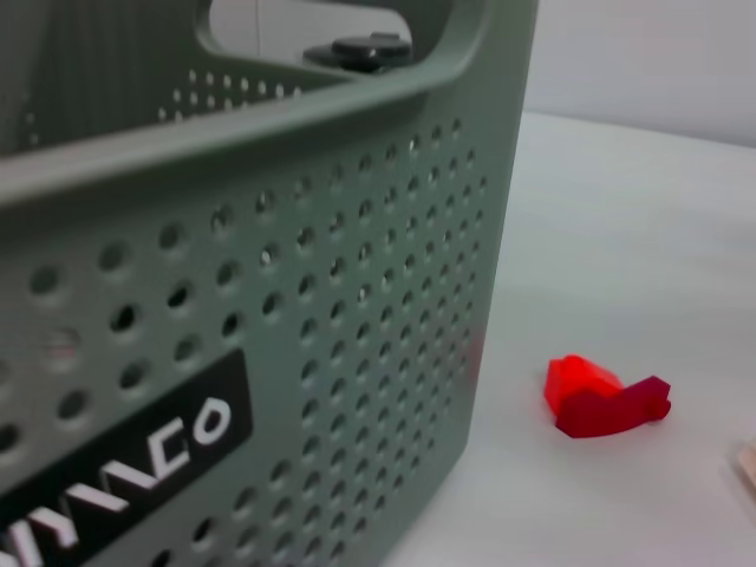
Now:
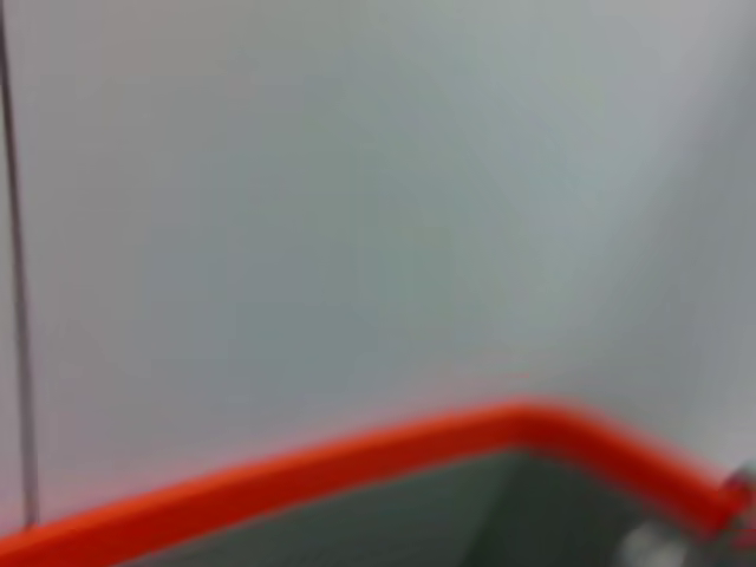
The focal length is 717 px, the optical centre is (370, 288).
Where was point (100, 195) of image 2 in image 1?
out of view
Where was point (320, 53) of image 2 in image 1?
out of view
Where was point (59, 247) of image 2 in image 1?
out of view
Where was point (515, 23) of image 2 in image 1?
out of view
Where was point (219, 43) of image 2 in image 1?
out of view
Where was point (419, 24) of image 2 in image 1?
out of view
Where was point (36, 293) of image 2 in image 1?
out of view
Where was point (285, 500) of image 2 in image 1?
out of view
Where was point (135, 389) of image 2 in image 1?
out of view
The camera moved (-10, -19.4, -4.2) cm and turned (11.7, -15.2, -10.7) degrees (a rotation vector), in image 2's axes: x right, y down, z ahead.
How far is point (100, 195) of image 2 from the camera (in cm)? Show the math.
Same point in image 1: out of view, so can't triangulate
Depth ~ 25.6 cm
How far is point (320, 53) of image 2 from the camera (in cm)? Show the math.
Same point in image 1: out of view, so can't triangulate
Depth ~ 28.5 cm
